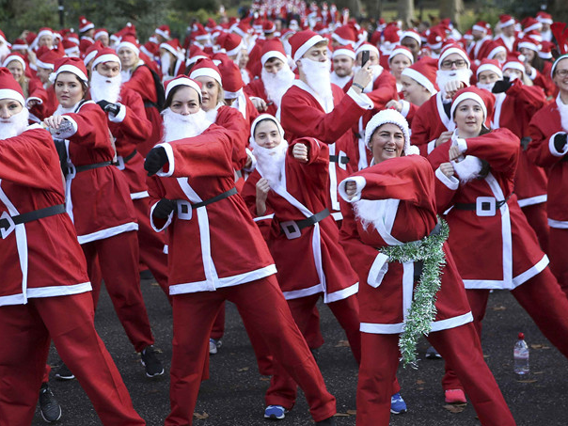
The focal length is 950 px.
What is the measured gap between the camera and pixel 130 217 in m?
7.01

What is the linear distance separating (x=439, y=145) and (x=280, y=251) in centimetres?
126

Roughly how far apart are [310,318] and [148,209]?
8.64ft

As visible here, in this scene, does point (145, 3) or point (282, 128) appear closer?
point (282, 128)

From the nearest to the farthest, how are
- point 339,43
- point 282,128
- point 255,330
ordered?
point 255,330
point 282,128
point 339,43

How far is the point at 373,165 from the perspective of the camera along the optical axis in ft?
17.0

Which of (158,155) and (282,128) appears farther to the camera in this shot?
(282,128)

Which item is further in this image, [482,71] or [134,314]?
[482,71]

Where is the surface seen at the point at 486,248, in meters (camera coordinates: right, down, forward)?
(1.30, 0.23, 6.05)

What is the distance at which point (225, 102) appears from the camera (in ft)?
28.4

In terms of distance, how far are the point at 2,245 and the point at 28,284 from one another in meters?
0.28

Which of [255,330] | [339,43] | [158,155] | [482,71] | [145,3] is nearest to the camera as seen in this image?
[158,155]

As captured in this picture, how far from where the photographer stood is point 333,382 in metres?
6.82

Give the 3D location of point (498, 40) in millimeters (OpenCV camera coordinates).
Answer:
(2852, -2285, 12606)

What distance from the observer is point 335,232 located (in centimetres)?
642

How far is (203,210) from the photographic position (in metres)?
5.62

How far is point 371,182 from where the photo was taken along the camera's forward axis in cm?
467

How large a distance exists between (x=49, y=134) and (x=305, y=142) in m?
1.53

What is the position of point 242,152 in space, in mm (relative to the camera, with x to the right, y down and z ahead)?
(-249, -359, 5721)

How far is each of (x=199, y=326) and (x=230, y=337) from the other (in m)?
2.49

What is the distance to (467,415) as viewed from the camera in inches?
239

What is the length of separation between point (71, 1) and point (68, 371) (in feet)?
79.1

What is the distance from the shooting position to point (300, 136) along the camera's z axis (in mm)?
6851
